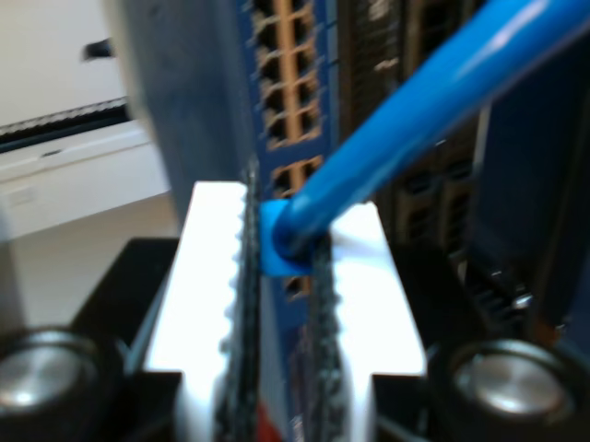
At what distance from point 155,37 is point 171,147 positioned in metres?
0.09

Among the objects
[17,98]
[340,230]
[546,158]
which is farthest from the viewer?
[17,98]

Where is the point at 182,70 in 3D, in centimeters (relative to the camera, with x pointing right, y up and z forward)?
(-6.5, 8.1, 30.7)

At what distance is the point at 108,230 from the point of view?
2.81 meters

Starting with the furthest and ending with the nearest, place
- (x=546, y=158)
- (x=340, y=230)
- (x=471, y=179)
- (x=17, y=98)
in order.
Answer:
(x=17, y=98) → (x=546, y=158) → (x=471, y=179) → (x=340, y=230)

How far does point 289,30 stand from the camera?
0.761ft

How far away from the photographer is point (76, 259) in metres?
2.62

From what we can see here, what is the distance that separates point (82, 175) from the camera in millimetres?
2807

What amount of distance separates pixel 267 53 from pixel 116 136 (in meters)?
2.79

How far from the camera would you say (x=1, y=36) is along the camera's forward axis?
2.52 m

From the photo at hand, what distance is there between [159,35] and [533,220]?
0.31 meters

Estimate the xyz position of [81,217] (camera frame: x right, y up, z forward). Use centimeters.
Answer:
(-111.4, 0.6, 286.1)

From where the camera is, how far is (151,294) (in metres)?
0.08

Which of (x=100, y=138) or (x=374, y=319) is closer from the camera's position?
(x=374, y=319)

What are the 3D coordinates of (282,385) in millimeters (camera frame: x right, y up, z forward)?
(-12, -106, 360)

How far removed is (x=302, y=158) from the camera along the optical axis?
26.8 centimetres

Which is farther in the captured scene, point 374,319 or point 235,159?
point 235,159

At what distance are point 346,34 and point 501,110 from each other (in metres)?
0.25

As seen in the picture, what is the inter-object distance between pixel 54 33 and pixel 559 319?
272.2cm

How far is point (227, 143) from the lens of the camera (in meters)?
0.28

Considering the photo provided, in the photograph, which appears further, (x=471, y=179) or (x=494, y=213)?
(x=494, y=213)

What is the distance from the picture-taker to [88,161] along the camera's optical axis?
2.80 meters

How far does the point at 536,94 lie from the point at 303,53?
0.23 metres
